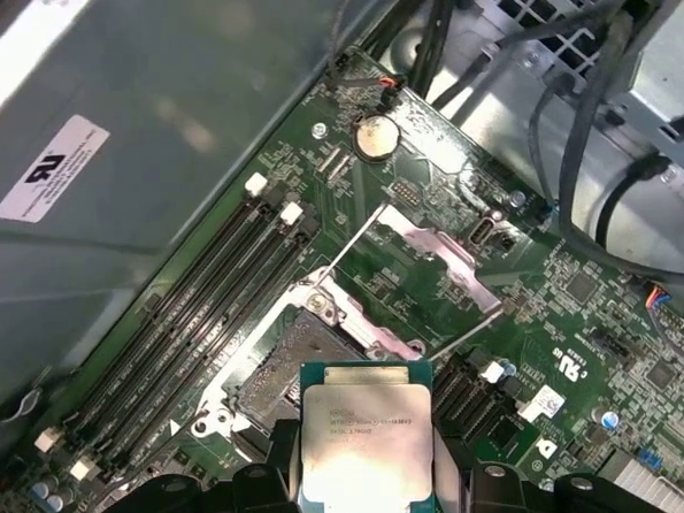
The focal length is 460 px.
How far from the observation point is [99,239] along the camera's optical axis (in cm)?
15.2

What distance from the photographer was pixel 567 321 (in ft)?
0.72

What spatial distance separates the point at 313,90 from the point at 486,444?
0.607 feet

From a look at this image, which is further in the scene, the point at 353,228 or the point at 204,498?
the point at 353,228

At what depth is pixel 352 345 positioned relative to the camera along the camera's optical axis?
0.21 m

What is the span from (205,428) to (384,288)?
0.11m

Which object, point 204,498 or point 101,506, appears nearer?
point 204,498

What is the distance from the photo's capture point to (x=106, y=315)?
0.20 meters

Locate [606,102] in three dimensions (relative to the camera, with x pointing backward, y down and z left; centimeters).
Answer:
(-15.4, -5.2, -9.0)

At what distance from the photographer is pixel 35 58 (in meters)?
0.07

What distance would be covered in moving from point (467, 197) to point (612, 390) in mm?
118

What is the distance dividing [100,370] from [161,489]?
136mm

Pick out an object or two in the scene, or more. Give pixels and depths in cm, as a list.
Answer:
- cpu (366, 454): 14.9 cm

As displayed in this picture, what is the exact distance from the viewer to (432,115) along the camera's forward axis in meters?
0.22

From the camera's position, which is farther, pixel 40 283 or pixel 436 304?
pixel 436 304

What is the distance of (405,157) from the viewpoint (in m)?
0.22

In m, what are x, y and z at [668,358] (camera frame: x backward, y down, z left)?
(-0.221, 0.050, -0.160)

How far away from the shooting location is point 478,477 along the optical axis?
0.350 feet
